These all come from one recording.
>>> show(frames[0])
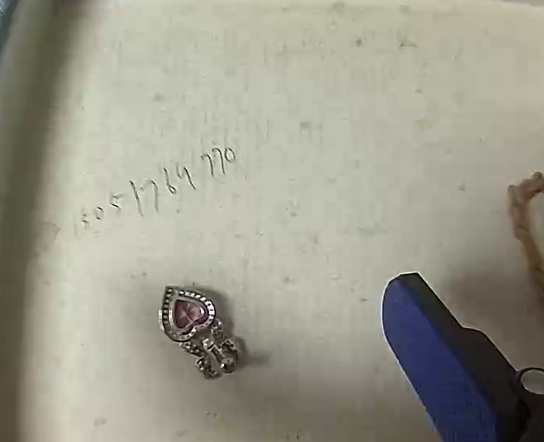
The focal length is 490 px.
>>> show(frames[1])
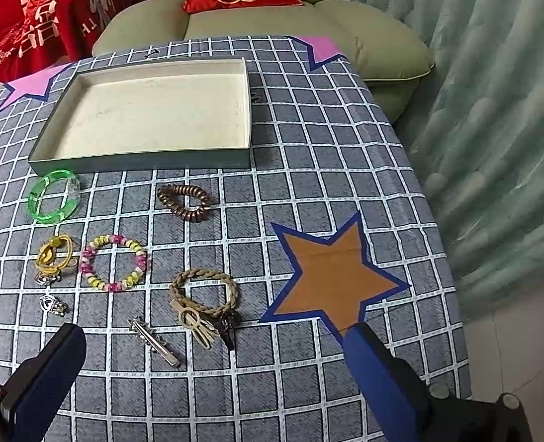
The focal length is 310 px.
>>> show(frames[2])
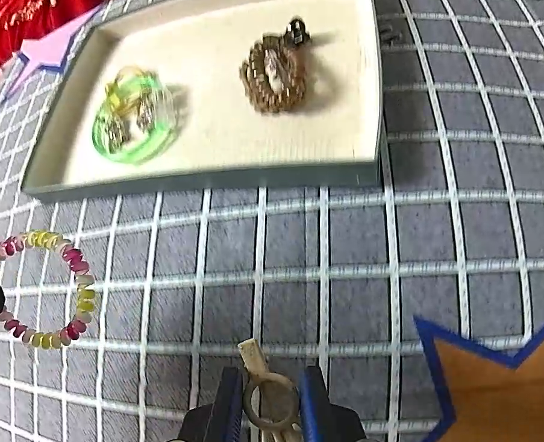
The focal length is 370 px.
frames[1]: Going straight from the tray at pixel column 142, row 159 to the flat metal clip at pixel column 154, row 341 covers 20.4 centimeters.
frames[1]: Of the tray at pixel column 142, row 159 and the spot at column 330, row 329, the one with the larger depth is the tray at pixel column 142, row 159.
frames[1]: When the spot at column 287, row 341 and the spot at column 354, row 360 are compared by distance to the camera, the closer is the spot at column 354, row 360.
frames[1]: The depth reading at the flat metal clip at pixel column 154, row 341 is 24.5 centimeters.
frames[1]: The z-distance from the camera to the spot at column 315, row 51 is 52.9 centimeters.
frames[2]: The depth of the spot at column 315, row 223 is 21.9 centimeters.
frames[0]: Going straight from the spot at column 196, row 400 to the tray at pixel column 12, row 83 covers 13.3 centimeters.
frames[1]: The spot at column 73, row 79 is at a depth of 39.5 centimeters.
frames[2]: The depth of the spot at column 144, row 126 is 28.5 centimeters.
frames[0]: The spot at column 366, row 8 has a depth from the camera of 19.9 centimeters.
